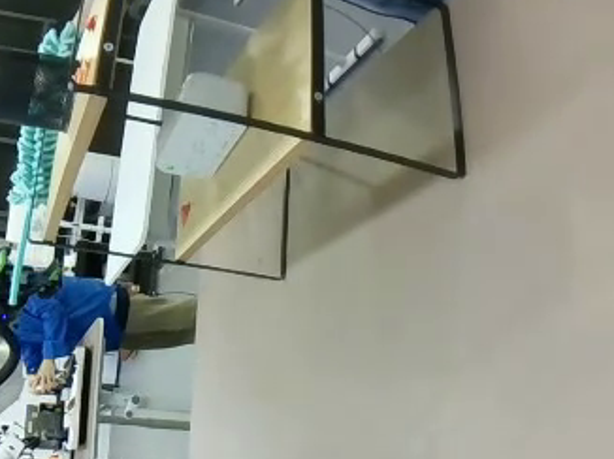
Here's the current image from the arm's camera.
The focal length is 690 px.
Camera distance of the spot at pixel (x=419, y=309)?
0.63 m

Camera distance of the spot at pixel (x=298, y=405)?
0.82 m

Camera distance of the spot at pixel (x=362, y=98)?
0.81 m

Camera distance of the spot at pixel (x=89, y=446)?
2.26 m

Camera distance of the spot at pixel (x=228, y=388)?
1.05 m

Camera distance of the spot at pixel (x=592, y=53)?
0.48 m

